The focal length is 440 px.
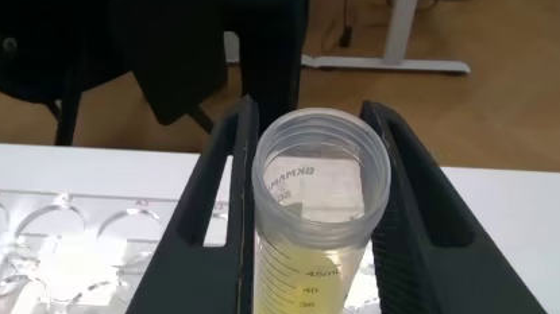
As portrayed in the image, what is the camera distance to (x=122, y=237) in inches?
10.17

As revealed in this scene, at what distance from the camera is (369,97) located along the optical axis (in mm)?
1525

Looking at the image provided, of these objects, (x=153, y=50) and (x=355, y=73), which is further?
(x=355, y=73)

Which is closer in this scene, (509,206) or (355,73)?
(509,206)

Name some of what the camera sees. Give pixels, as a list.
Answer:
- tube [319,231]

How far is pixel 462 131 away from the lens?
4.615 feet

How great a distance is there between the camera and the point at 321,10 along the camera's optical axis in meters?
1.98

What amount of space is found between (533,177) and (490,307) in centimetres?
28.3

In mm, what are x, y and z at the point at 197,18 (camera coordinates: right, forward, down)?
(-160, 836, -270)

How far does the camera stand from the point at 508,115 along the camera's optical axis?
4.817ft

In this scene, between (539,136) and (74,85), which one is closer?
(74,85)

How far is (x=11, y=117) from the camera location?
1432 mm

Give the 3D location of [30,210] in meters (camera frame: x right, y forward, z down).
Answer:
(-0.143, 0.249, 0.031)

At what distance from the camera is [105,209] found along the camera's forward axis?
0.28 m

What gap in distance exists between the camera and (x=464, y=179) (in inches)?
12.32

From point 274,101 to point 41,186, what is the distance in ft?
2.94

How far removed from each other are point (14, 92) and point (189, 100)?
341mm

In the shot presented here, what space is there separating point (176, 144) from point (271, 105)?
1.187 ft
